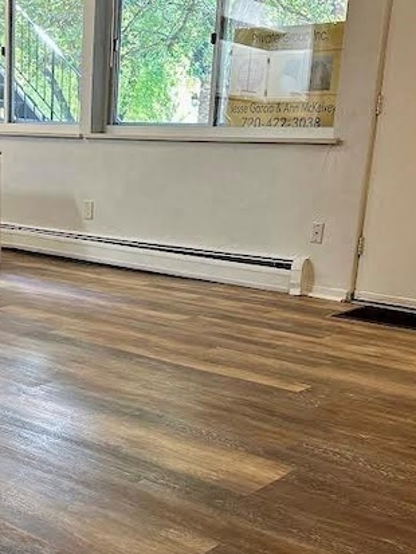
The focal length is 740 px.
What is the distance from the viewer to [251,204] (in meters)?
4.63

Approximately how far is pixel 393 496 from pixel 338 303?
2581 mm

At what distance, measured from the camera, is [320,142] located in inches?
170

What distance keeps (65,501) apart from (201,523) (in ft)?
0.99

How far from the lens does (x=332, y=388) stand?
2.60 metres

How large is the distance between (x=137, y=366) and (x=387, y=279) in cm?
198

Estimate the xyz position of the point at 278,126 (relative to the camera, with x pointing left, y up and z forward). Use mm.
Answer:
(-400, 869, 4599)

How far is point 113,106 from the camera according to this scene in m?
5.30

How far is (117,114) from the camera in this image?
5286 mm

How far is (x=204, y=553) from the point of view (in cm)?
139

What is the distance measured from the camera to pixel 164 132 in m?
5.01

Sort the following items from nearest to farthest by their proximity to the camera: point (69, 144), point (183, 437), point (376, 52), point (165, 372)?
point (183, 437) < point (165, 372) < point (376, 52) < point (69, 144)

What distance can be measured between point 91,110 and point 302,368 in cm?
306

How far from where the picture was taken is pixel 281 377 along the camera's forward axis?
2.69 meters

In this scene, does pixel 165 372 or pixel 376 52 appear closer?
pixel 165 372

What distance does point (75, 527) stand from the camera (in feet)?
4.72

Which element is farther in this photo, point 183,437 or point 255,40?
point 255,40

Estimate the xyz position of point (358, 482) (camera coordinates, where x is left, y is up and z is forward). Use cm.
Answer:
(-37, -50, 182)

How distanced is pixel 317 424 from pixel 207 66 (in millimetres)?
3169

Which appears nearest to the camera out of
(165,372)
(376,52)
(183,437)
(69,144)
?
(183,437)

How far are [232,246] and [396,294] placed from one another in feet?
3.48

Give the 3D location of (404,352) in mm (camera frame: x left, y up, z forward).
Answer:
(-820, -323, 3235)

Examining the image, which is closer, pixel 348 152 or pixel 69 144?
pixel 348 152
